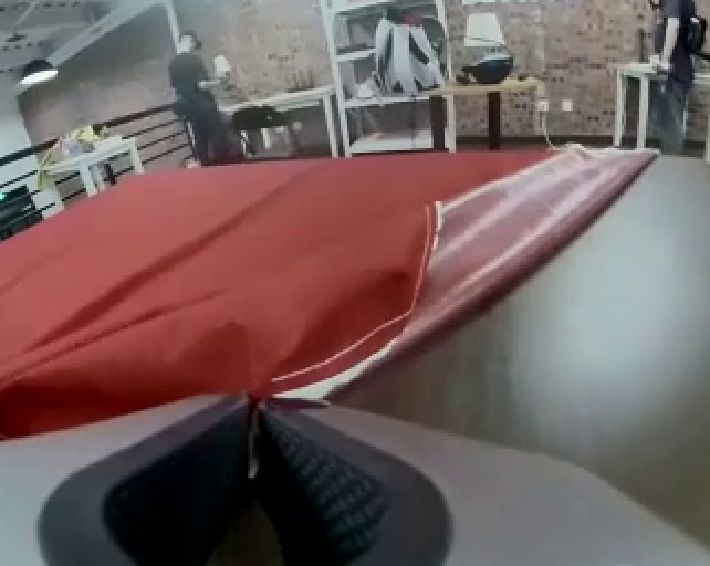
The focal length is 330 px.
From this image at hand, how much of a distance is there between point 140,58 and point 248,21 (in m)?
1.857

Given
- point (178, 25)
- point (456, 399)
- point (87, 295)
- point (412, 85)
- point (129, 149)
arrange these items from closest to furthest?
1. point (456, 399)
2. point (87, 295)
3. point (412, 85)
4. point (129, 149)
5. point (178, 25)

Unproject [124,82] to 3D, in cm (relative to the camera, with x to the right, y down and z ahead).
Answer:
(-327.8, -297.2, 353.8)

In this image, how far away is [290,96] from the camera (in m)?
2.950

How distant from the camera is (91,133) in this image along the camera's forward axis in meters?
2.067

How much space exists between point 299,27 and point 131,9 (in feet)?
8.281

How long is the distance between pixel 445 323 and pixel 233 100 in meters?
4.265

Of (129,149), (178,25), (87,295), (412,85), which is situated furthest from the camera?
(178,25)

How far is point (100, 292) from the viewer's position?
27.0 cm

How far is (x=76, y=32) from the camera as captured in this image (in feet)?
10.002

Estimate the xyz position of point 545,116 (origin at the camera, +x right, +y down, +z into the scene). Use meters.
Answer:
(1.916, -1.497, 2.937)

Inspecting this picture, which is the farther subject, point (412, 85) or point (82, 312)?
point (412, 85)

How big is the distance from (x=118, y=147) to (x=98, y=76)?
11.076 feet

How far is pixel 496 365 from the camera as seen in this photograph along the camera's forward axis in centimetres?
21.4

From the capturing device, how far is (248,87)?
3368mm

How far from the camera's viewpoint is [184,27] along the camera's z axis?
2997 millimetres

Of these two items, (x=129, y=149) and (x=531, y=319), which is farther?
(x=129, y=149)

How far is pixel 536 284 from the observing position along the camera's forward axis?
0.897 feet

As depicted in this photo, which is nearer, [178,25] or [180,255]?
[180,255]

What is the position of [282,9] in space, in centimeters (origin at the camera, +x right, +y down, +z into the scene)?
(-60.7, -290.4, 278.6)

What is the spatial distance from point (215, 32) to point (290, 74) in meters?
1.135

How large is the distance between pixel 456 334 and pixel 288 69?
3.855m

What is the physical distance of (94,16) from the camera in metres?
2.850
